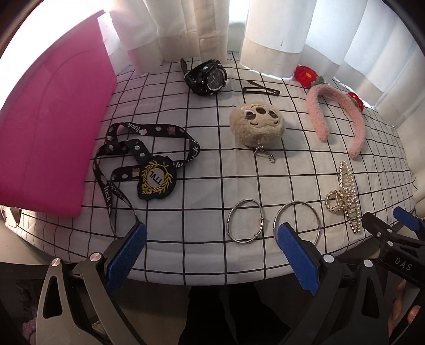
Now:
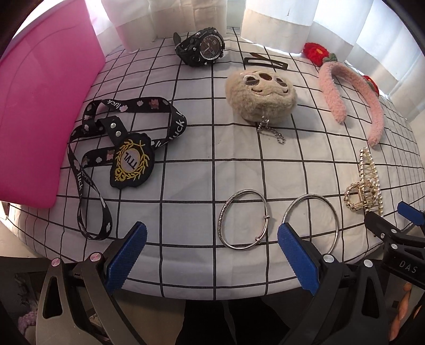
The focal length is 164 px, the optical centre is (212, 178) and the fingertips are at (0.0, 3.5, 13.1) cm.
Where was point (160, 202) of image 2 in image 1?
[182, 210]
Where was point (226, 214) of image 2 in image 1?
[232, 217]
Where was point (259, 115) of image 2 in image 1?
[256, 142]
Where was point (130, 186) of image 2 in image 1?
[156, 198]
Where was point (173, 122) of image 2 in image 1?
[190, 149]
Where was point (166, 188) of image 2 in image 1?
[186, 199]
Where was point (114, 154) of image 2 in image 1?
[139, 172]
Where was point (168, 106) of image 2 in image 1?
[184, 133]
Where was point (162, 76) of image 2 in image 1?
[174, 104]
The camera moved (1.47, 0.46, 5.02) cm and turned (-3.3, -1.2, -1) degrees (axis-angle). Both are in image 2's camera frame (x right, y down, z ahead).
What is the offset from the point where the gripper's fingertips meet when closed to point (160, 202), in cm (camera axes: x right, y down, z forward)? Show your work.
Same point in image 1: (182, 210)
Lens distortion: small
Without the rotation = (182, 210) rotated by (3.3, 1.2, 1) degrees = (185, 200)
Shift in x = 185 - 160 = 25 px
Pixels from centre = 185 - 212 = -27 px
Depth = (focal length · move right - pixels from centre · move ahead) / shift = (164 · 1.47 - (-27) · 5.02) / 25 = (241.08 - (-135.54)) / 25 = 376.62 / 25 = 15.1 cm
Right of the camera ≈ -5.0 cm
Down from the camera ≈ 2.4 cm
Offset = (right, down, depth) - fingertips = (-5.0, 2.4, 15.1) - (0.0, 3.5, 13.1) = (-5.0, -1.1, 2.0) cm
Between the fingers? no
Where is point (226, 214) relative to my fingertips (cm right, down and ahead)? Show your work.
Same point in image 1: (232, 217)
Lens distortion: small
Without the rotation = (232, 217) rotated by (3.3, 1.2, 1) degrees = (235, 208)
Shift in x = 235 - 226 = 9 px, too small to triangulate
Depth ≈ 13.9 cm
Right of the camera = (x - centre x) · depth / focal length = (226 - 212) · 13.9 / 164 = 1.2 cm
Down from the camera = (y - centre y) · depth / focal length = (214 - 178) · 13.9 / 164 = 3.1 cm
Offset = (right, down, depth) - fingertips = (1.2, 3.1, 13.9) - (0.0, 3.5, 13.1) = (1.2, -0.4, 0.8) cm
Between the fingers? maybe
